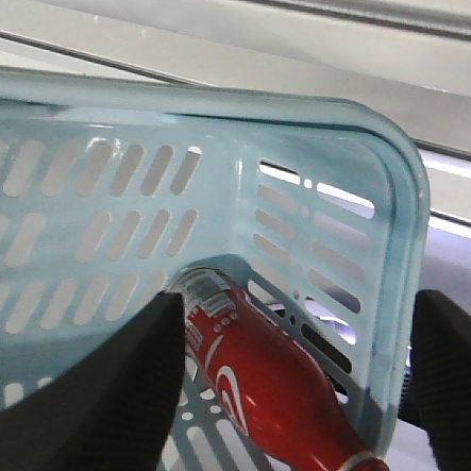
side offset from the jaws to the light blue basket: Left 3.1 centimetres
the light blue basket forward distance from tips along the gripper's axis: 21.7 centimetres
